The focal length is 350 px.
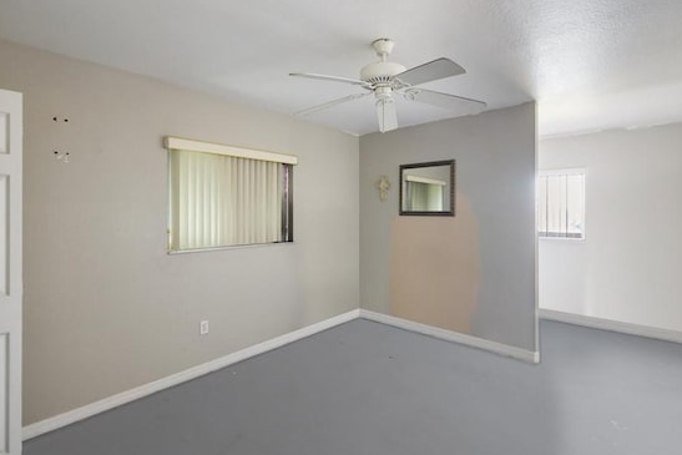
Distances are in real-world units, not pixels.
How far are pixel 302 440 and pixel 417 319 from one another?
2.27 m

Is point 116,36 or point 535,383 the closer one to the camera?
point 116,36

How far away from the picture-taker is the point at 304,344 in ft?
12.0

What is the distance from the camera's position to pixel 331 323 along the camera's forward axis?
13.8 ft

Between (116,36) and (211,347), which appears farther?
(211,347)

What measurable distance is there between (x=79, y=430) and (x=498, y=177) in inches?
151

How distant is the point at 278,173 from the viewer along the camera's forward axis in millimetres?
3660

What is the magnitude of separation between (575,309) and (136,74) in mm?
5180

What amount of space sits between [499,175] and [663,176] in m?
1.92

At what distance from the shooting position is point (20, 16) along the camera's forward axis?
72.6 inches

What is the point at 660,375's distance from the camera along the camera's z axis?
112 inches

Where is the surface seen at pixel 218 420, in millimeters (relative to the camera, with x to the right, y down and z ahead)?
(-788, 1250, 2319)

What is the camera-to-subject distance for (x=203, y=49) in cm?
219

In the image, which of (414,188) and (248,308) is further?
(414,188)

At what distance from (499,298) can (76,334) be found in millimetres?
3465

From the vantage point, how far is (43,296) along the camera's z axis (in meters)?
2.23

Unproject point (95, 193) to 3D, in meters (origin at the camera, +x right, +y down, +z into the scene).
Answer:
(-1.67, -0.23, 2.43)

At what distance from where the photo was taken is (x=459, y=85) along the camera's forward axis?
2.75m

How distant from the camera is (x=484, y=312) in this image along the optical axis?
3514mm

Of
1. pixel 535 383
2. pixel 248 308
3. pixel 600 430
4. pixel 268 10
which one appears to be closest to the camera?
pixel 268 10

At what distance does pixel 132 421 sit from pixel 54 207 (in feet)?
4.81

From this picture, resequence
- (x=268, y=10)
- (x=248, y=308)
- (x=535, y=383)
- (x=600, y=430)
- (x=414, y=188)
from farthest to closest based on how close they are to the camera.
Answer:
(x=414, y=188), (x=248, y=308), (x=535, y=383), (x=600, y=430), (x=268, y=10)

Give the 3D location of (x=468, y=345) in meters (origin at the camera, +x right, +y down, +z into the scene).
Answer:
(1.32, 1.22, 3.60)
